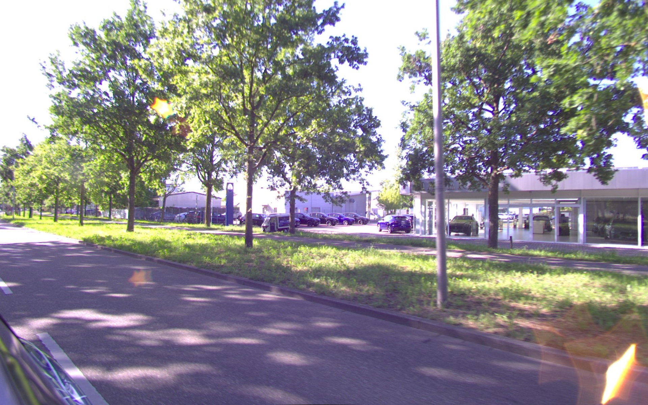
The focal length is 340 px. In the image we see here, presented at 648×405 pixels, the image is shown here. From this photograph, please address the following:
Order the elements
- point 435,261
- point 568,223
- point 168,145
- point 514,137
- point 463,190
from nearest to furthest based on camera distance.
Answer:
point 435,261, point 514,137, point 168,145, point 463,190, point 568,223

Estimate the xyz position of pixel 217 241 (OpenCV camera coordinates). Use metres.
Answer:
(-4.70, 1.79, 15.65)

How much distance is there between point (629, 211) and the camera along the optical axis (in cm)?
3649

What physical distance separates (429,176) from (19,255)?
16.4 m

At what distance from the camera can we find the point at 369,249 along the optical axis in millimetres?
12527

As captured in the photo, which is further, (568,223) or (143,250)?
(568,223)

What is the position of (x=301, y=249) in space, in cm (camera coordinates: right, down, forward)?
(-64, 172, 1241)

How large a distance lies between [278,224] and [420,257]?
18.3 m

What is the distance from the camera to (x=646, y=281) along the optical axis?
621 cm

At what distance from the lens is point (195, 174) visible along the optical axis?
34127 mm

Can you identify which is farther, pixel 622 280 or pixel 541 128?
pixel 541 128

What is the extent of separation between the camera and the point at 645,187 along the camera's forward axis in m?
19.1

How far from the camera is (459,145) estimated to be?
1534cm

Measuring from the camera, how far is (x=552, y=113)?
1077 centimetres

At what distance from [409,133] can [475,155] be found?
291 centimetres

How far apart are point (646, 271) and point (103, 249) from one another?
17.2 m

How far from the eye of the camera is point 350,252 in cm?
1120

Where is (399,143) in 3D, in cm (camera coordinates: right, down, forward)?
(347, -242, 1461)

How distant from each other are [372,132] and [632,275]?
8038 mm

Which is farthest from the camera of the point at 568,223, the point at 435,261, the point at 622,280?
the point at 568,223

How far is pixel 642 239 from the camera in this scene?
19884 mm

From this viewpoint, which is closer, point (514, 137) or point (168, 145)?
point (514, 137)

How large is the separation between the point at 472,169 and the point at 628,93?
26.8ft
